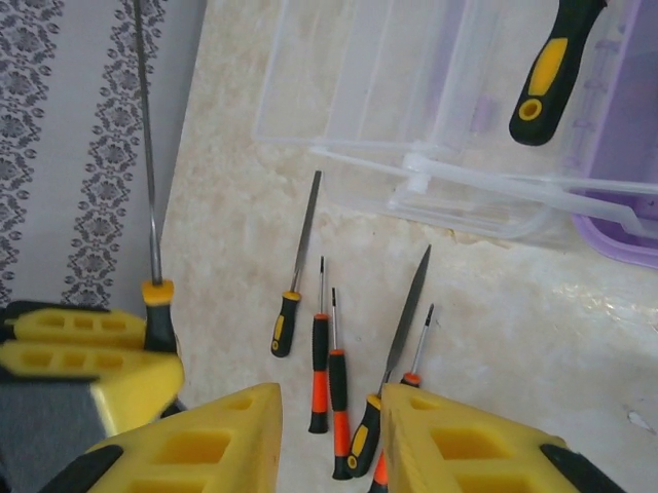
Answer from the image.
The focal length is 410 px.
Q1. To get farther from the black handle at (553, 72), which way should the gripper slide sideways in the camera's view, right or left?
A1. left

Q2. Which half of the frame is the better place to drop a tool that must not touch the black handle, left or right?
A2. left

